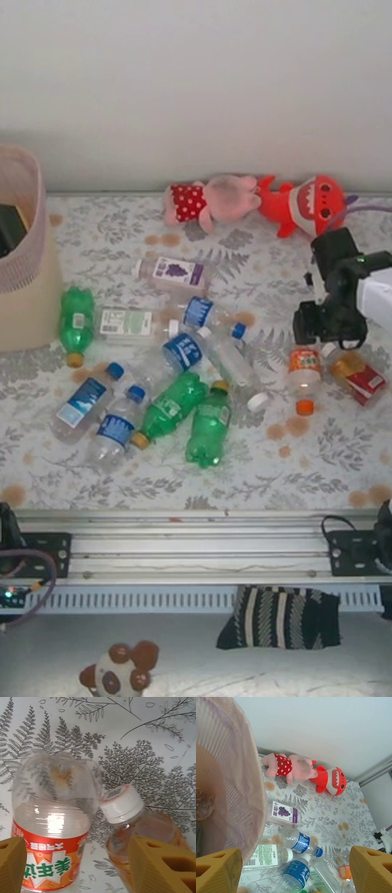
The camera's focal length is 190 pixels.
Which way to the white cap located at (122, 803) from the tool tip, left or right?
(A) left
(B) right
(B) right

Moving forward 0.7 inches along where it's aimed, does the hand stay short of the white cap located at (122, 803)?
(A) Yes
(B) No
(A) Yes

